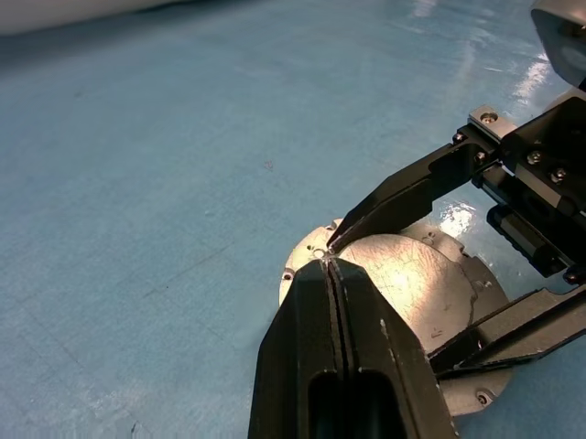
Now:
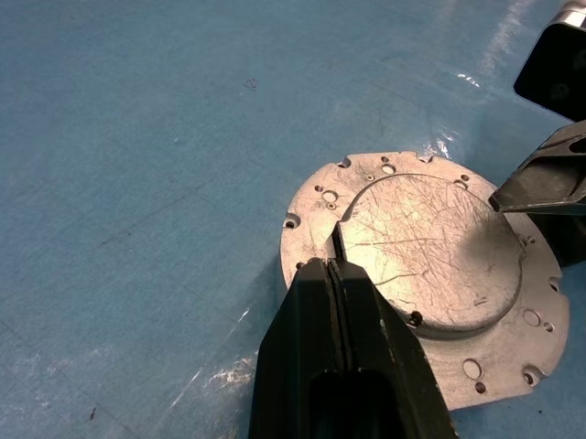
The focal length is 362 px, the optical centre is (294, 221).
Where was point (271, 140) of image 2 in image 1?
[283, 209]
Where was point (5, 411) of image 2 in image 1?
[70, 422]
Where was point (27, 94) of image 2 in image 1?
[96, 181]
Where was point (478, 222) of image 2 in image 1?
[438, 271]
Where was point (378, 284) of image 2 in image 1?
hidden
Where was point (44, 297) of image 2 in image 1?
[101, 336]
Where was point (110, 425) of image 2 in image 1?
[145, 437]
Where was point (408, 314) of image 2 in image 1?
hidden
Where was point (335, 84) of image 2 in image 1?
[339, 161]
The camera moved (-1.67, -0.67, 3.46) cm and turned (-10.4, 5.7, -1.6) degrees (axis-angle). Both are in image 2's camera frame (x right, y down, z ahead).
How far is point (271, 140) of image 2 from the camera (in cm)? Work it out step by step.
Same point in image 1: (283, 209)
Lens distortion: small
Without the rotation = (283, 209) rotated by (10.4, -5.7, 1.6) degrees = (247, 141)
Parallax in x = 247 − 271 = -24 px
Pixels from centre = 247 − 294 = -47 px
Depth = (focal length × move right − pixels from centre × move ahead) / parallax = (362 × (-1.67) − (-47) × 3.46) / (-24) = (-604.54 − (-162.62)) / (-24) = -441.92 / (-24) = 18.4 cm
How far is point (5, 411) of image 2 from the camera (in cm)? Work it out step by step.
Same point in image 1: (70, 422)
Lens distortion: small
Without the rotation = (70, 422) rotated by (10.4, -5.7, 1.6) degrees = (33, 347)
Parallax in y = 347 − 411 = -64 px
Pixels from centre = 347 − 221 = 126 px
Depth = (focal length × move down − pixels from centre × move ahead) / parallax = (362 × (-0.67) − 126 × 3.46) / (-64) = (-242.54 − 435.96) / (-64) = -678.5 / (-64) = 10.6 cm
